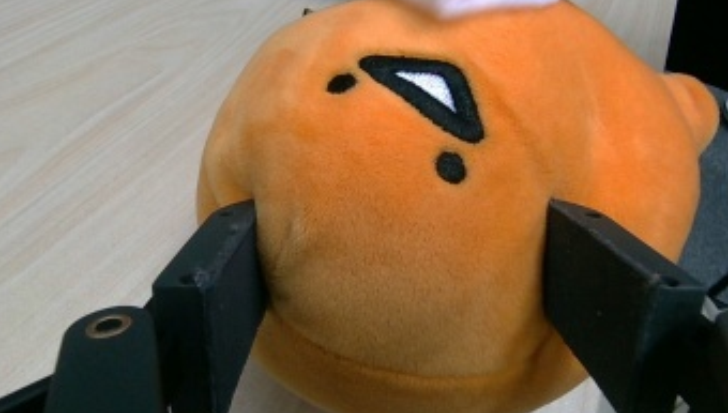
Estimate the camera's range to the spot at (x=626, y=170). 9.7 centimeters
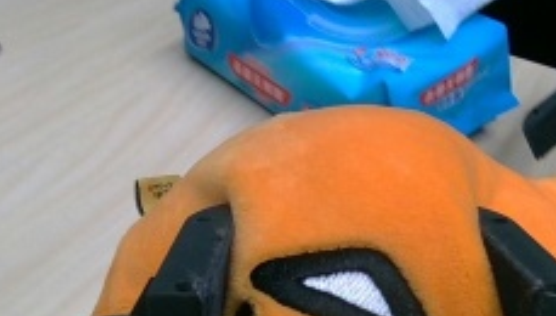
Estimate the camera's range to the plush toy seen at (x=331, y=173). 9.4 centimeters
